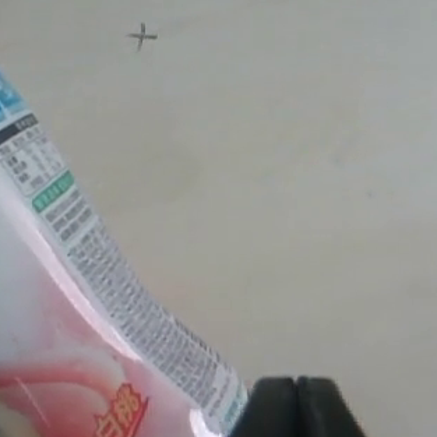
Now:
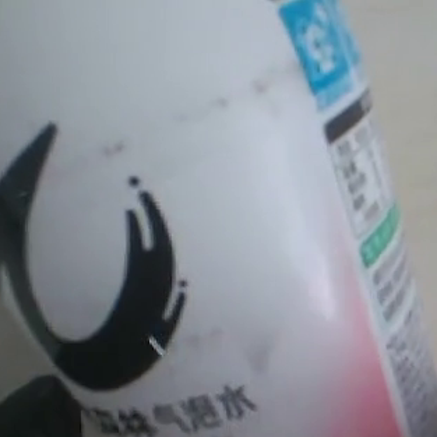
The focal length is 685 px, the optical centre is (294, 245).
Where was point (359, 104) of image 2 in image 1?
[14, 125]
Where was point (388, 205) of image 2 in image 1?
[54, 177]
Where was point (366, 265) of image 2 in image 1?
[38, 211]
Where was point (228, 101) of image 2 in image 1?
out of view
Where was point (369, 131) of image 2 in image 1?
[27, 139]
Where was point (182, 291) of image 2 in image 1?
out of view
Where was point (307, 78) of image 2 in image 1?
out of view
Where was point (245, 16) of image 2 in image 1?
out of view
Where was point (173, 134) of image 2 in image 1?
out of view
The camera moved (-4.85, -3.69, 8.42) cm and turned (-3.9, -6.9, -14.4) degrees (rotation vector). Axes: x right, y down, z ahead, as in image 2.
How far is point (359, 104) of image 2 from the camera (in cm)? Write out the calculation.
Same point in image 1: (14, 125)
Lens distortion: small
Corrected for the turn = (14, 125) rotated by (3.9, 6.9, 14.4) degrees = (144, 27)
Parallax in x = 144 - 359 = -215 px
Pixels from centre = 144 - 294 = -150 px
Depth = (focal length * move right - pixels from centre * move ahead) / parallax = (685 * (-4.85) - (-150) * 8.42) / (-215) = (-3322.25 - (-1263)) / (-215) = -2059.25 / (-215) = 9.6 cm
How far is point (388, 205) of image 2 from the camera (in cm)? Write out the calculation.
Same point in image 1: (54, 177)
Lens distortion: small
Corrected for the turn = (54, 177) rotated by (3.9, 6.9, 14.4) degrees = (170, 86)
Parallax in x = 170 - 388 = -218 px
Pixels from centre = 170 - 294 = -124 px
Depth = (focal length * move right - pixels from centre * move ahead) / parallax = (685 * (-4.85) - (-124) * 8.42) / (-218) = (-3322.25 - (-1044.08)) / (-218) = -2278.17 / (-218) = 10.5 cm
